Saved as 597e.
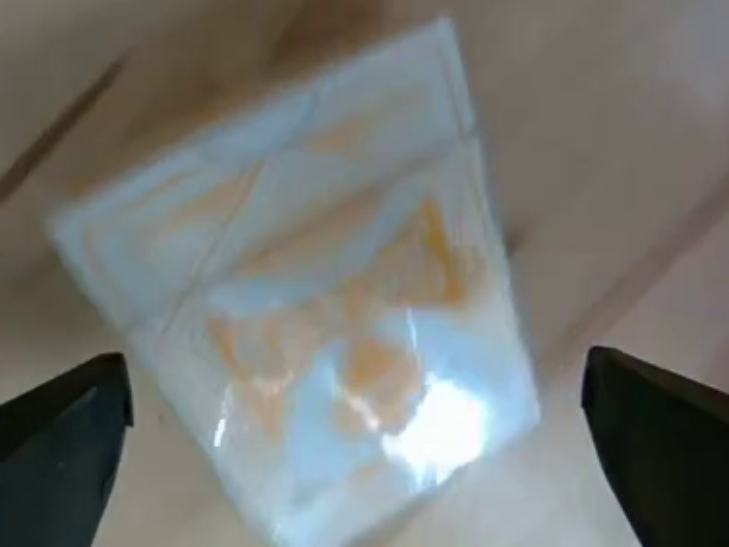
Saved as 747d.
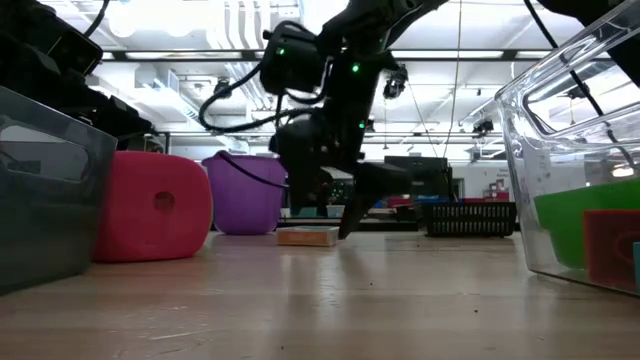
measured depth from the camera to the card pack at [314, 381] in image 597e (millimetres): 111
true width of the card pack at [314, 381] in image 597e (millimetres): 65
